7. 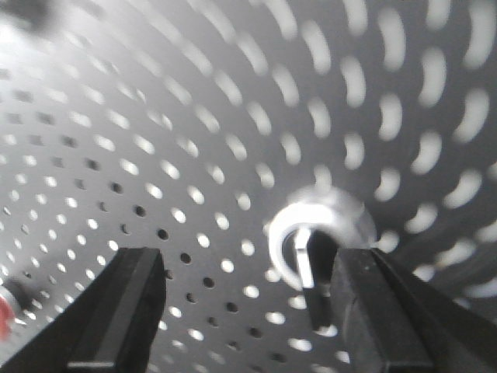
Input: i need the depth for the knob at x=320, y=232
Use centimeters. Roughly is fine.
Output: 13 centimetres.
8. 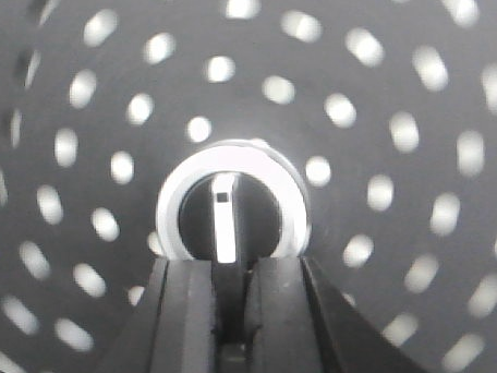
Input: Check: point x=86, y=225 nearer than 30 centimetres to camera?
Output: Yes.
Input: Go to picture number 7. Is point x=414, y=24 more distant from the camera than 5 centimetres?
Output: Yes.
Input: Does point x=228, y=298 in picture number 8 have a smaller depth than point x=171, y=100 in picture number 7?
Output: Yes.
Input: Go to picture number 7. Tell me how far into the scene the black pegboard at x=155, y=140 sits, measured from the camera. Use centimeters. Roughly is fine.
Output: 17 centimetres.
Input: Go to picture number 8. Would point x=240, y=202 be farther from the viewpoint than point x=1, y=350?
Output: No.
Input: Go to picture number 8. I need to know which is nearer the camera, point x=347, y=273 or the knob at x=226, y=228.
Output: The knob at x=226, y=228.
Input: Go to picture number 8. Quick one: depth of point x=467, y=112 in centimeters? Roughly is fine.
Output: 13 centimetres.
